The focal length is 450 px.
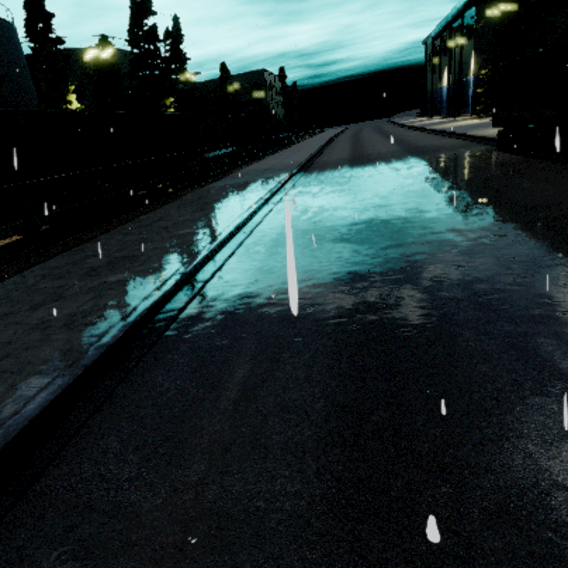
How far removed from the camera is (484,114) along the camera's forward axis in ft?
221

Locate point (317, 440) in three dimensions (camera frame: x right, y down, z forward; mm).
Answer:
(301, 1452, 4038)

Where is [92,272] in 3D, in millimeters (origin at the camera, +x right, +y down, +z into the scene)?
(-4654, -276, 10627)

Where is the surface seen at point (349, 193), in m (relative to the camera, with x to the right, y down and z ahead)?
(2.47, -3.43, 18.63)

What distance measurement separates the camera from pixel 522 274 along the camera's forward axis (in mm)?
7544

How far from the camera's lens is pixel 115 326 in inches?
265

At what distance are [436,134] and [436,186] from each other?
3194 cm

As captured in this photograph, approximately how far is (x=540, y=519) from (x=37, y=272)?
1201cm

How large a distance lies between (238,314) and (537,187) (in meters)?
10.9

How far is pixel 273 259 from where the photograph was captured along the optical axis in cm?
1052

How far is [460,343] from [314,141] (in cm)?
7359

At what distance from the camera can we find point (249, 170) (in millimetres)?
35353

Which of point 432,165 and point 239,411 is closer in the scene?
point 239,411

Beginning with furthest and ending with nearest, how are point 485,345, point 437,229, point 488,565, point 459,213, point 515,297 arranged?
point 459,213 > point 437,229 > point 515,297 > point 485,345 > point 488,565

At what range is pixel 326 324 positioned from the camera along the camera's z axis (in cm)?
660

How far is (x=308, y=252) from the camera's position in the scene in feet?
35.1

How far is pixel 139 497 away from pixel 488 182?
1594cm

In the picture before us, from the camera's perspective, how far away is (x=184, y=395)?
5073 millimetres

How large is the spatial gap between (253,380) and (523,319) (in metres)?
3.51

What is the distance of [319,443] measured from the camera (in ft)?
13.1

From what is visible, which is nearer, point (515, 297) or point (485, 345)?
point (485, 345)

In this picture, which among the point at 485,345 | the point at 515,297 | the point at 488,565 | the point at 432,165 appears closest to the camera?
the point at 488,565

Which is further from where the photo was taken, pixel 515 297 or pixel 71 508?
pixel 515 297
